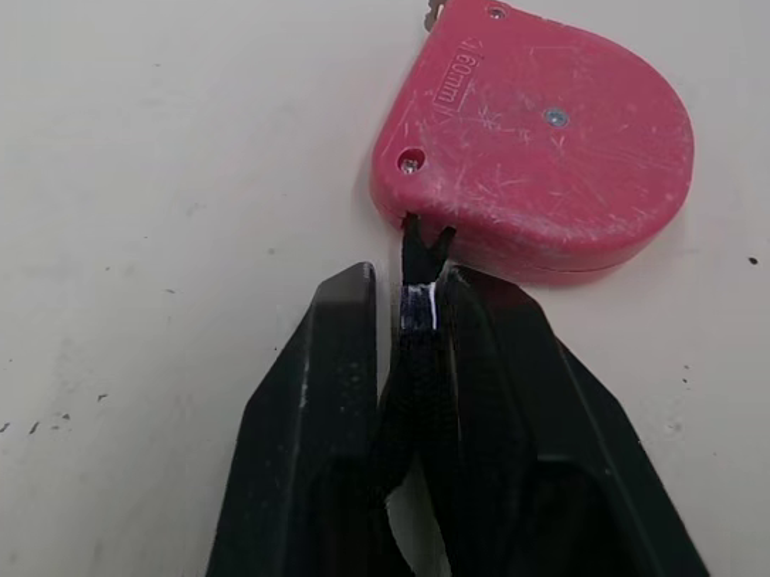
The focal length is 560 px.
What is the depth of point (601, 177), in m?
0.099
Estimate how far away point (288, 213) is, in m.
0.111
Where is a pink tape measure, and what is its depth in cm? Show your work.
Location: (552, 153)
Endpoints: (397, 96), (679, 208)
Size in pixels = sqrt((679 - 397)^2 + (208 - 96)^2) = 303 px
Physical size: about 5.5 cm
Distance from the camera = focal length * physical size / size in pixels = 560 * 5.5 / 303 = 10.2 cm
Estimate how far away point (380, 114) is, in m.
0.125
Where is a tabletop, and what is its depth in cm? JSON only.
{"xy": [126, 109], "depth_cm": 12.2}
